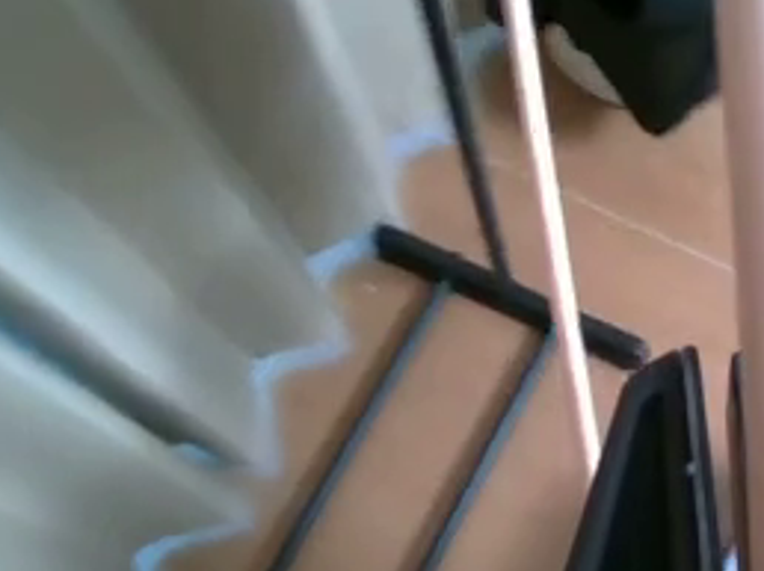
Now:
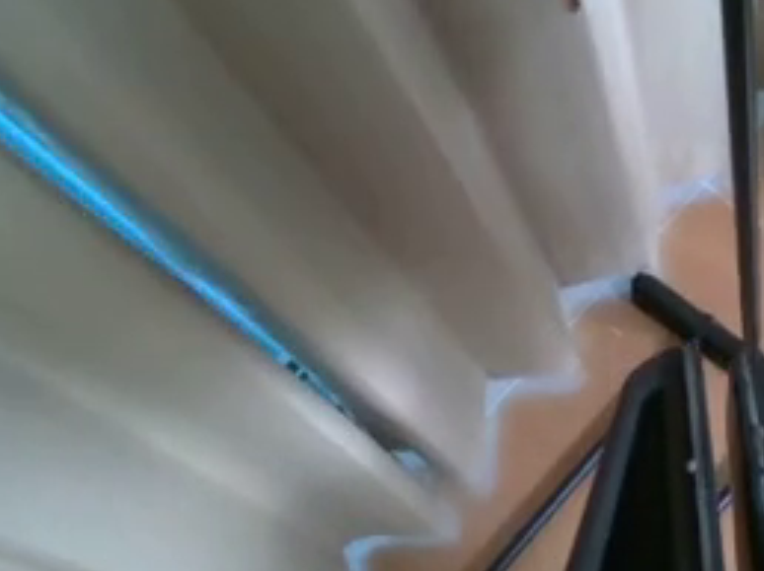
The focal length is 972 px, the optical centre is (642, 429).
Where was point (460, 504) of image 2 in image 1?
[249, 489]
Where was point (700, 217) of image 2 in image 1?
[428, 162]
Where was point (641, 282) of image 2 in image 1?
[384, 235]
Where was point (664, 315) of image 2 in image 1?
[413, 263]
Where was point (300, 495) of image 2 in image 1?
[75, 505]
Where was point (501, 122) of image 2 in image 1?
[205, 82]
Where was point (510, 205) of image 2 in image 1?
[233, 170]
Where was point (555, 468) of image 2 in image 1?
[330, 437]
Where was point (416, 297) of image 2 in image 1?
[152, 275]
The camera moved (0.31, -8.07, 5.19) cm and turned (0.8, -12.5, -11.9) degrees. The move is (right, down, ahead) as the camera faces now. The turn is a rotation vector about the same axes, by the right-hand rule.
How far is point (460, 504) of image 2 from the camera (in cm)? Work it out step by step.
Match in image 1: (249, 489)
Lens distortion: small
Without the rotation = (249, 489) rotated by (-0.8, 12.5, 11.9) degrees = (473, 442)
Parallax in y = 442 - 504 = -62 px
Pixels from centre = 442 - 429 = 13 px
Depth = (focal length × move down - pixels from centre × move ahead) / parallax = (972 × (-8.07) - 13 × 5.19) / (-62) = (-7844.04 - 67.47) / (-62) = -7911.51 / (-62) = 127.6 cm
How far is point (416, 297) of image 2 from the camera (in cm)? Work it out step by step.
Match in image 1: (152, 275)
Lens distortion: small
Without the rotation = (152, 275) rotated by (-0.8, 12.5, 11.9) degrees = (431, 231)
Parallax in y = 231 - 297 = -66 px
Pixels from centre = 231 - 429 = -198 px
Depth = (focal length × move down - pixels from centre × move ahead) / parallax = (972 × (-8.07) - (-198) × 5.19) / (-66) = (-7844.04 - (-1027.62)) / (-66) = -6816.42 / (-66) = 103.3 cm
